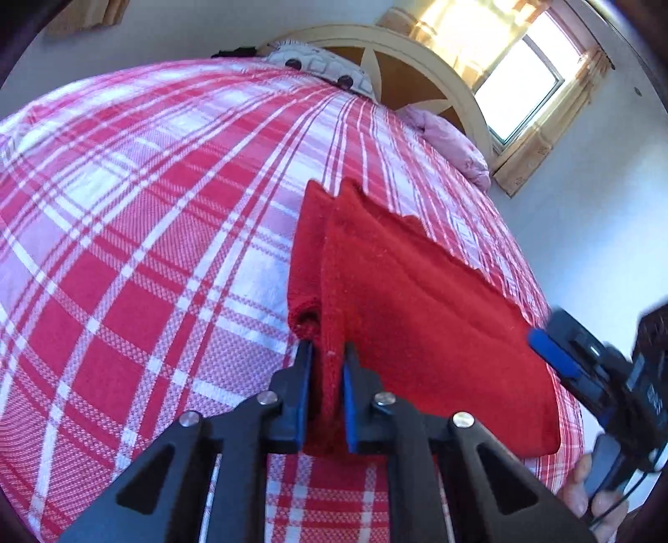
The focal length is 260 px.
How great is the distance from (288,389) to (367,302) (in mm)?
88

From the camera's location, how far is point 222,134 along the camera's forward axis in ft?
0.810

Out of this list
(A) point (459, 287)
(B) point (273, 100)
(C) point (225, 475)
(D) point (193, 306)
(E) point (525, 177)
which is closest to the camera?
(C) point (225, 475)

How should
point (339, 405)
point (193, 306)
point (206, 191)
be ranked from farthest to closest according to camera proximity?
1. point (206, 191)
2. point (193, 306)
3. point (339, 405)

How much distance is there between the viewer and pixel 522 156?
1.259 metres

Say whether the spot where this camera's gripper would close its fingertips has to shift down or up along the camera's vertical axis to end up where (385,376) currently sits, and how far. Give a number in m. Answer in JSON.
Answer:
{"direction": "down", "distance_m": 0.020}

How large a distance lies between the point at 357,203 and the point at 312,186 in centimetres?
4.4

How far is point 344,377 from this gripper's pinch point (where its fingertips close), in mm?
34

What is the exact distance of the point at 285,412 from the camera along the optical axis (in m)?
0.073

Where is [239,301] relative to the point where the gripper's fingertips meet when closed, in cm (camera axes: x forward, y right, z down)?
(1.2, -5.1, -2.5)

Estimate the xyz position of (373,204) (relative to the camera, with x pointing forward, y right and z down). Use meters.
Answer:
(0.257, 0.049, -0.085)

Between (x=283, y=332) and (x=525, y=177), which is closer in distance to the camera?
(x=283, y=332)

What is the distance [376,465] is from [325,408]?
0.224 ft

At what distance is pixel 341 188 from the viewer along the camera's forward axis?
232 millimetres

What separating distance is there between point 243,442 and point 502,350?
0.904ft

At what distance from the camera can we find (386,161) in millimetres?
444

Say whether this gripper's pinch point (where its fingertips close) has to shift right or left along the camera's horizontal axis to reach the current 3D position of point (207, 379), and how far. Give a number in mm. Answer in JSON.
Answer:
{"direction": "left", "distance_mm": 57}

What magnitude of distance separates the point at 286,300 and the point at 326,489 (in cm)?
11.5

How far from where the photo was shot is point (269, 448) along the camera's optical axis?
0.063 metres

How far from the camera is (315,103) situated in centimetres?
53.3

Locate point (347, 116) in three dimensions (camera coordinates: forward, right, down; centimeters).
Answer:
(60.7, 6.0, -47.6)

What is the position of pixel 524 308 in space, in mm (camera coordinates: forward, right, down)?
(438, 436, 51)

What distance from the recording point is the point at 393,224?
10.28 inches

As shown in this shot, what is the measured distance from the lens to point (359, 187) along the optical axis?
25.5 cm

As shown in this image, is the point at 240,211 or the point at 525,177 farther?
the point at 525,177

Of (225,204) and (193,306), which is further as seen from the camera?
(225,204)

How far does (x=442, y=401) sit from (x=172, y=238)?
0.213 meters
